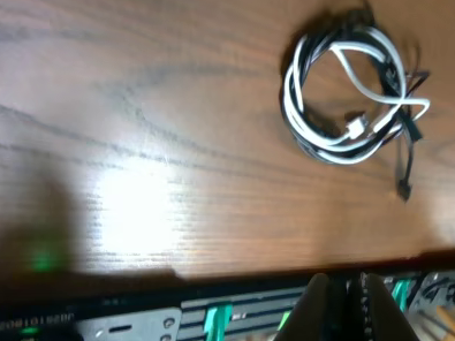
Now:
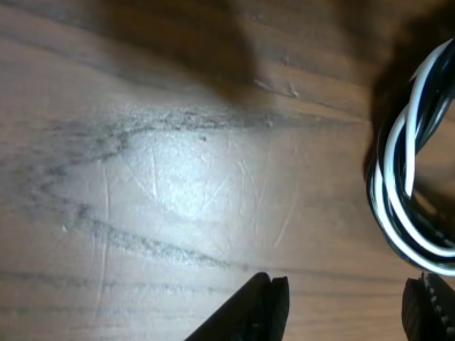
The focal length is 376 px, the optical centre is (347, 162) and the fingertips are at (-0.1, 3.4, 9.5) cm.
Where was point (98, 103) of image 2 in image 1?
[150, 56]
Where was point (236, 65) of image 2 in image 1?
[211, 42]
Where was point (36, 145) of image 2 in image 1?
[123, 76]
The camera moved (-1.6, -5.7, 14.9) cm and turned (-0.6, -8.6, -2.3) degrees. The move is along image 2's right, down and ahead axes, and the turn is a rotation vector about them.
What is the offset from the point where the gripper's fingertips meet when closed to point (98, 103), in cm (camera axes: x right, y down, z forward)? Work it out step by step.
In image 1: (150, 56)
Lens distortion: small
Without the rotation = (150, 56) rotated by (0.6, 8.6, 2.3) degrees = (221, 52)
Shift in x = 221 - 98 = 123 px
Pixels from centre = 221 - 347 = -126 px
Depth = (focal length × move right - pixels from centre × move ahead) / shift = (376 × (-1.6) - (-126) × 14.9) / 123 = (-601.6 - (-1877.4)) / 123 = 1275.8 / 123 = 10.4 cm
Right of the camera = (x - centre x) × depth / focal length = (98 - 347) × 10.4 / 376 = -6.9 cm
Down from the camera = (y - centre y) × depth / focal length = (103 - 162) × 10.4 / 376 = -1.6 cm
Offset = (right, down, depth) - fingertips = (-6.9, -1.6, 10.4) - (-0.1, 3.4, 9.5) = (-6.8, -5.0, 0.9) cm
Would the fingertips close on that exact spot? no
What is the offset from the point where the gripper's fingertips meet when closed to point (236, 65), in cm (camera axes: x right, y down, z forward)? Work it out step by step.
In image 1: (211, 42)
Lens distortion: small
Without the rotation = (211, 42) rotated by (0.6, 8.6, 2.3) degrees = (276, 39)
Shift in x = 276 - 236 = 40 px
Pixels from centre = 276 - 347 = -71 px
Depth = (focal length × move right - pixels from centre × move ahead) / shift = (376 × (-1.6) - (-71) × 14.9) / 40 = (-601.6 - (-1057.9)) / 40 = 456.3 / 40 = 11.4 cm
Right of the camera = (x - centre x) × depth / focal length = (236 - 347) × 11.4 / 376 = -3.4 cm
Down from the camera = (y - centre y) × depth / focal length = (65 - 162) × 11.4 / 376 = -2.9 cm
Offset = (right, down, depth) - fingertips = (-3.4, -2.9, 11.4) - (-0.1, 3.4, 9.5) = (-3.3, -6.3, 1.9) cm
Would the fingertips close on that exact spot? no
